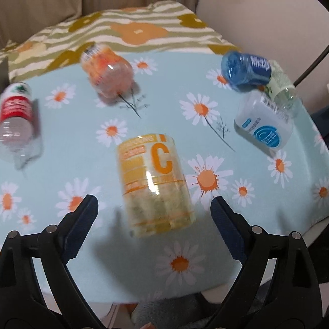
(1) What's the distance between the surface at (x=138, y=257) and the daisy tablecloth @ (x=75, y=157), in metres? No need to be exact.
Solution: 0.14 metres
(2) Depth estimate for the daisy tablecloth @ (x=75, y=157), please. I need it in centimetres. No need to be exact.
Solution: 17 centimetres
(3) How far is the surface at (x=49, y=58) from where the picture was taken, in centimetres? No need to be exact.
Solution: 49 centimetres
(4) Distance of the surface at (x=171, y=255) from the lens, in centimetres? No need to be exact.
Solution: 15 centimetres
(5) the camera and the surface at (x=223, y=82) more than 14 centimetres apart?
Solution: yes
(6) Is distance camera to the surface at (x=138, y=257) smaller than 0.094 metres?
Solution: no
